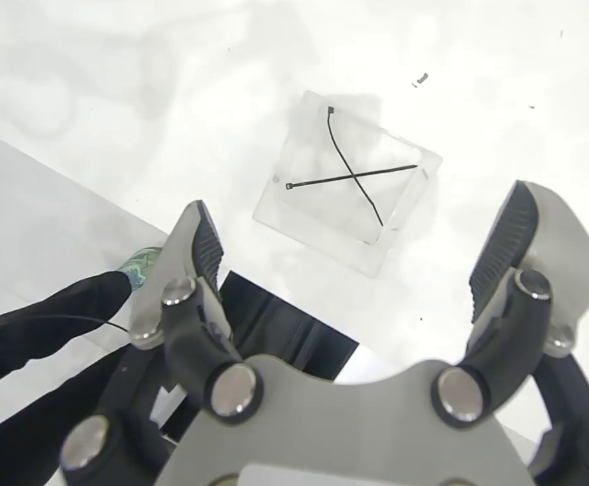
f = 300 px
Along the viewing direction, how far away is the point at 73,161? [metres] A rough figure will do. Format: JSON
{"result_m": 0.28}
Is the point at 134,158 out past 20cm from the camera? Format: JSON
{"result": true}
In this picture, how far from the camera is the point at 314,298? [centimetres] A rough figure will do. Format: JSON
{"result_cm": 27}
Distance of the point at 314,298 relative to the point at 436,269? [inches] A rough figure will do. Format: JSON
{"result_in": 4}
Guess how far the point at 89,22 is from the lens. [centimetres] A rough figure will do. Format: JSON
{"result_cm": 23}
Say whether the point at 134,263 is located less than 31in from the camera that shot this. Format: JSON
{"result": false}
